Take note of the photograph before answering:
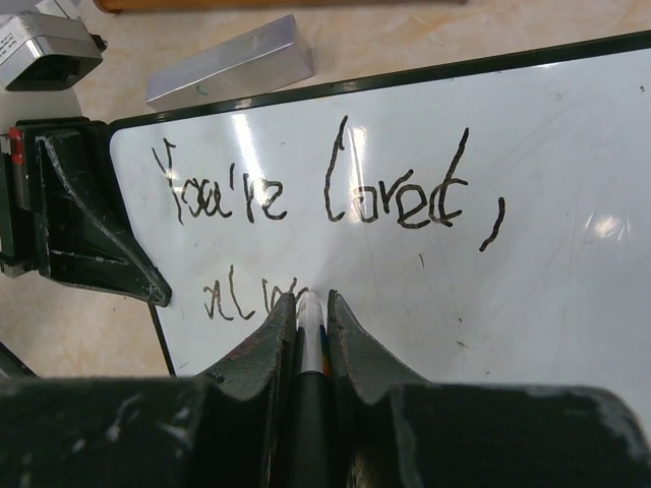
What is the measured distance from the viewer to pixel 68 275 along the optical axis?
26.6 centimetres

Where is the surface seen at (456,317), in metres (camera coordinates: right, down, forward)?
(0.063, 0.034, 0.193)

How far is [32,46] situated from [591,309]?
29.5 cm

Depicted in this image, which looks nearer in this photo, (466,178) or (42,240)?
(466,178)

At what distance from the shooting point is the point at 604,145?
14.6 centimetres

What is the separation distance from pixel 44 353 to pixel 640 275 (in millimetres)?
497

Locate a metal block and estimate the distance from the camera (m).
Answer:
[229, 66], 0.368 m

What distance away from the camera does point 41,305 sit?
43.2 centimetres

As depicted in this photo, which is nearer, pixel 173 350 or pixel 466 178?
pixel 466 178

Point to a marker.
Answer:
[309, 325]

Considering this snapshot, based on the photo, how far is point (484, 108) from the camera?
0.16m

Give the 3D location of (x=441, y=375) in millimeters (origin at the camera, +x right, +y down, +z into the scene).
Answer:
(61, 67, 207)

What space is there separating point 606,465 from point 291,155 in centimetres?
18.0

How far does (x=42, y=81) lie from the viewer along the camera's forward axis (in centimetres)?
22.8

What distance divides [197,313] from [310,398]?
0.639ft

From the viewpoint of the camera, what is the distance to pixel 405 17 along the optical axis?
363mm

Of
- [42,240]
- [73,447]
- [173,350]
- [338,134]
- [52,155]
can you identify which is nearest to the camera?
[73,447]

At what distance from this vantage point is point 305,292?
22.2cm

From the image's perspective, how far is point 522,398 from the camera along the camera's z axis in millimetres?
35
